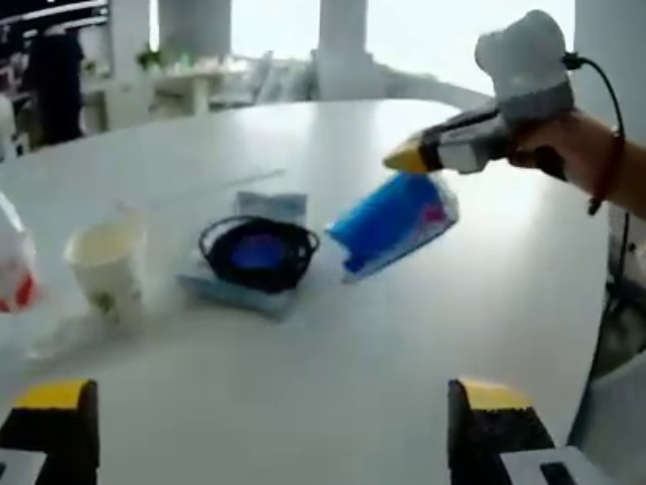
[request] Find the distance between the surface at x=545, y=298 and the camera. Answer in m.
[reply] Depth: 0.351 m.
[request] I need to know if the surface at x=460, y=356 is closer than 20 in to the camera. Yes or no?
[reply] yes
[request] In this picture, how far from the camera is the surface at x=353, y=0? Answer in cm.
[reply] Around 243.2 cm.
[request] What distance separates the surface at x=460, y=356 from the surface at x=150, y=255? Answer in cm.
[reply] 33.9 cm or so.
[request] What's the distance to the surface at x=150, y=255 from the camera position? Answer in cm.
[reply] I'd estimate 34.2 cm.
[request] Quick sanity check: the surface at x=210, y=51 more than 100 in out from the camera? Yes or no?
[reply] yes
